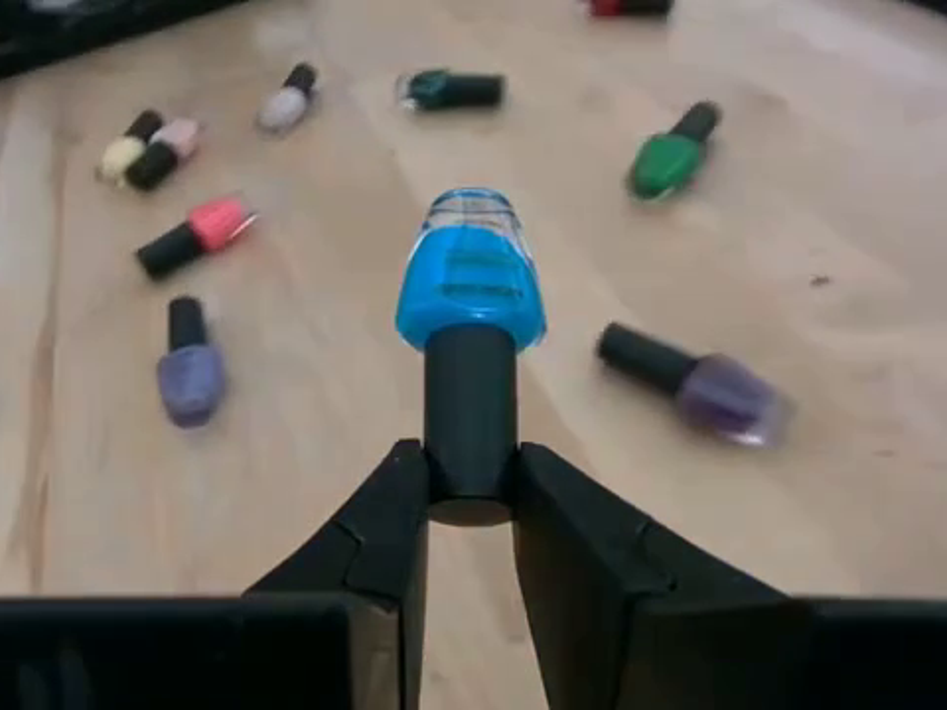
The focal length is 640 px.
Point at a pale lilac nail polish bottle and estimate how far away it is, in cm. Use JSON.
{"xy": [728, 403], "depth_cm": 19.9}
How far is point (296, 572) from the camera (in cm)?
6.2
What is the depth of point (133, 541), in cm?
22.2
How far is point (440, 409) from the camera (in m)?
0.104
